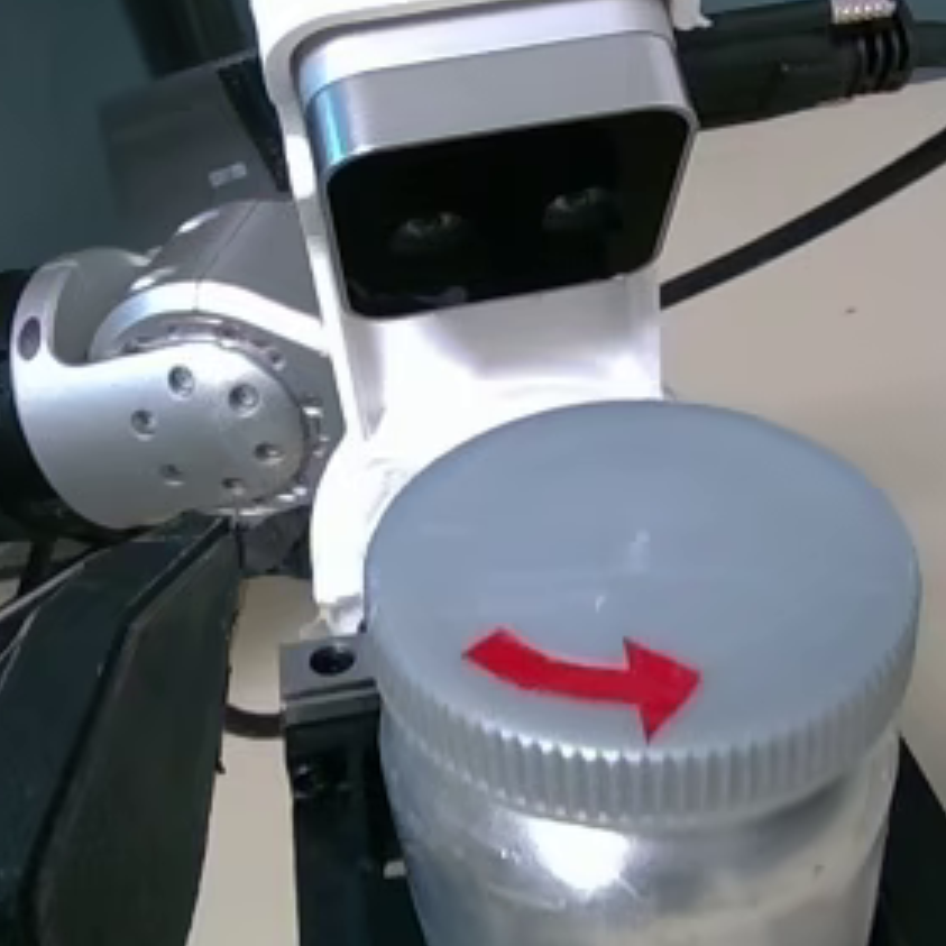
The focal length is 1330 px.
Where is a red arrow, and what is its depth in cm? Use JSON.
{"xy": [651, 681], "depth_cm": 10.7}
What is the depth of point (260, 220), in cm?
25.8
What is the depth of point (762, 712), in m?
0.10
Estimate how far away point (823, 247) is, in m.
0.60
